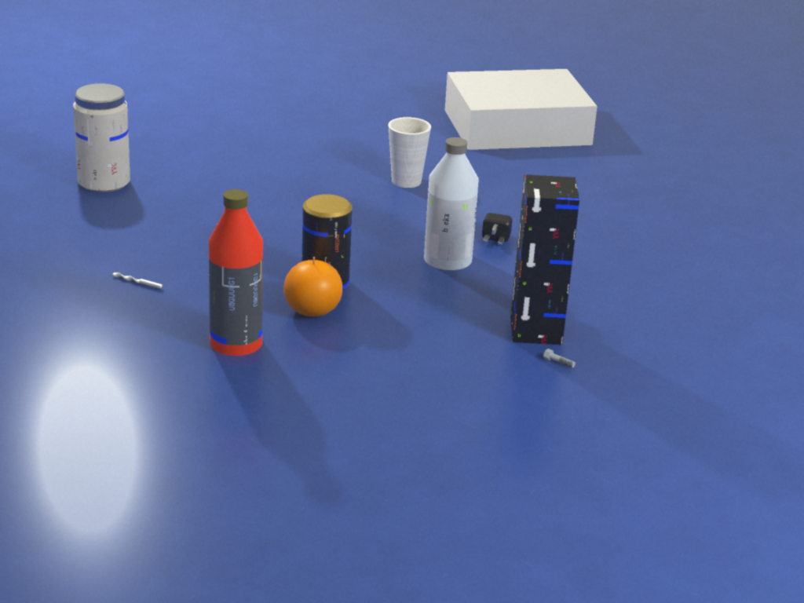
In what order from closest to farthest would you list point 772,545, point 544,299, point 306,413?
point 772,545 → point 306,413 → point 544,299

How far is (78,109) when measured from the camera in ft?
7.491

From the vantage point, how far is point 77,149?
7.613 feet

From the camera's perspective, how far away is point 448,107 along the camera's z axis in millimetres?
2661

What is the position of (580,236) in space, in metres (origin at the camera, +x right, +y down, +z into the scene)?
(0.265, -0.096, 2.292)

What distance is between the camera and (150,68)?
2793mm

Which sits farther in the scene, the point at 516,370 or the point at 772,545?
the point at 516,370

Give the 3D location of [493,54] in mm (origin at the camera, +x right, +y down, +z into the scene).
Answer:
(174, -471, 2947)

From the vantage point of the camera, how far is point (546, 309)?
1989mm

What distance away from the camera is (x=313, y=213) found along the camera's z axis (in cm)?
204.5

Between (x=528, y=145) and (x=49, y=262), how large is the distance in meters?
0.842

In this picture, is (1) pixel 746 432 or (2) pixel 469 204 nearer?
(1) pixel 746 432

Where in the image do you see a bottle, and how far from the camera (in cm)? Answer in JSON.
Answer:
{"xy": [451, 210], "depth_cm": 213.3}

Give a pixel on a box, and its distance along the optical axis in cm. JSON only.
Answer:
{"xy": [520, 109], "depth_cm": 253.0}

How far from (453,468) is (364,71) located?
1.243 m

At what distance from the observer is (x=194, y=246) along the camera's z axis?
2202 mm

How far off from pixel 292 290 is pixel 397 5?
1.309 m

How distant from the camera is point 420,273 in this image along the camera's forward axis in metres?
2.166

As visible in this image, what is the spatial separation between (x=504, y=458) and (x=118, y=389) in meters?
0.475
